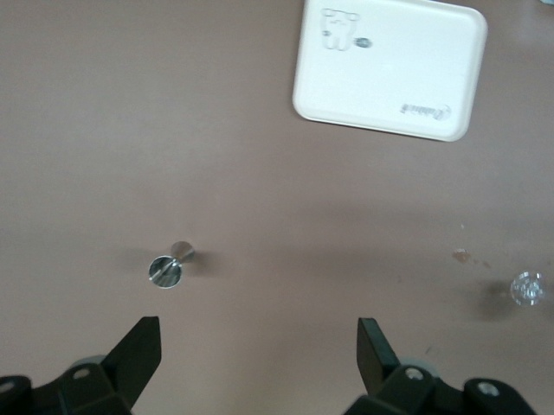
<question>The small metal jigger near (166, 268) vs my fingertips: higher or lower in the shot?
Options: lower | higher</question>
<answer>higher</answer>
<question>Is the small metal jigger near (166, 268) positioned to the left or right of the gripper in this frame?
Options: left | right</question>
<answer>left</answer>
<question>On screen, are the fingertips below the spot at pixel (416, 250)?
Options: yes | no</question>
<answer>yes</answer>
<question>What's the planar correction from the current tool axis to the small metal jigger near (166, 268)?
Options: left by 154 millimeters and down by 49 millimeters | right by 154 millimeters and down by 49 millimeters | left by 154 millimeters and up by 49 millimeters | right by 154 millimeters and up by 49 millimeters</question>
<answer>left by 154 millimeters and down by 49 millimeters</answer>
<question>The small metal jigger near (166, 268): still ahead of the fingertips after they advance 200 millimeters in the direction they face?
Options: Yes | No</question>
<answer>Yes</answer>
